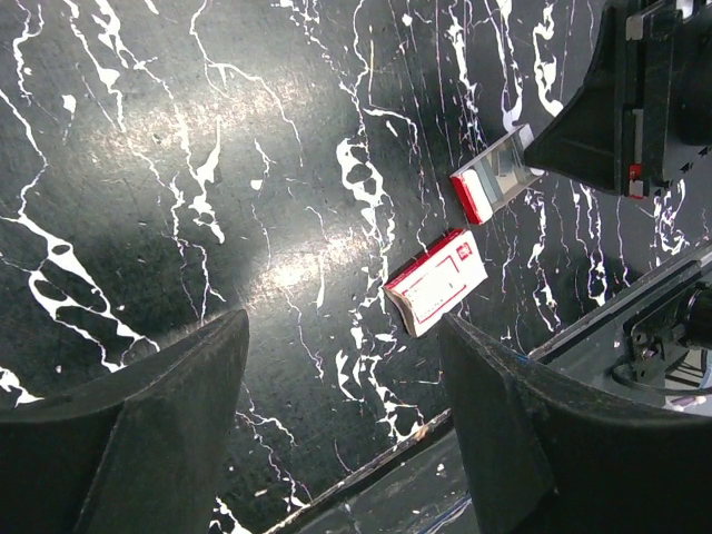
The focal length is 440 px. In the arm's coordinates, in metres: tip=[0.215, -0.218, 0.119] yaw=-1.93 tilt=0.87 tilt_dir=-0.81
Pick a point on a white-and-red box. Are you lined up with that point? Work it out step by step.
White-and-red box: pixel (446, 273)
Spot straight below the gripper: (257, 283)
Offset right in the picture ≈ 0.121 m
Offset up in the picture ≈ 0.002 m
Picture right, in the arm's axes = (cos(yaw), sin(yaw)) = (cos(-1.93), sin(-1.93)) = (-0.352, -0.936)
Picture up, in the arm's axes = (-sin(yaw), cos(yaw)) = (0.936, -0.352)
Move = offset right · picture right + offset up · picture up = 0.121 · (-0.352, -0.936) + 0.002 · (0.936, -0.352) = (-0.041, -0.114) m
Target = tip + move = (0.215, -0.218) + (-0.041, -0.114) = (0.174, -0.332) m
Distance to move = √((-0.041)² + (-0.114)²) = 0.121 m
Lined up (within 0.02 m)? 0.121 ≥ 0.02, so no
